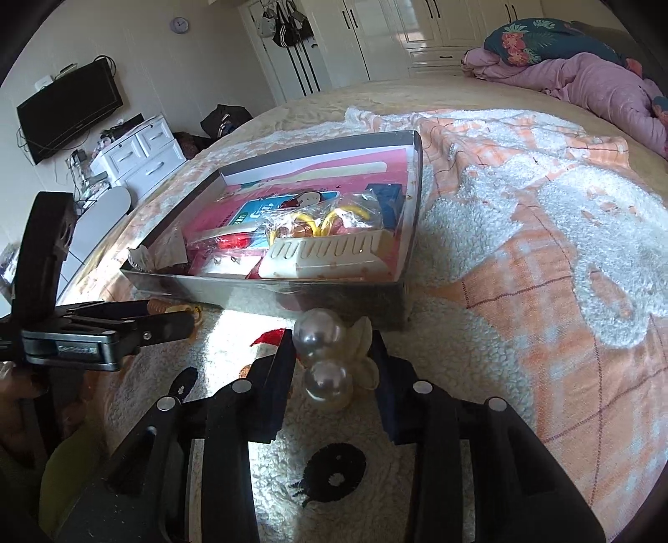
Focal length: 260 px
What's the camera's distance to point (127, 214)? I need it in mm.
1090 millimeters
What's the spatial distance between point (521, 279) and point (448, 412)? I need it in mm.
102 millimeters
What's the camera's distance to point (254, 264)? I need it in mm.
195 millimeters
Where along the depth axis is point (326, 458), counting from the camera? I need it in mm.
94 millimeters
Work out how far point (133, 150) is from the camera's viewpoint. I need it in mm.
1067 millimeters
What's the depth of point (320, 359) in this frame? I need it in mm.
103 millimeters
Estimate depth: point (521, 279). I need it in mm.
119 millimeters
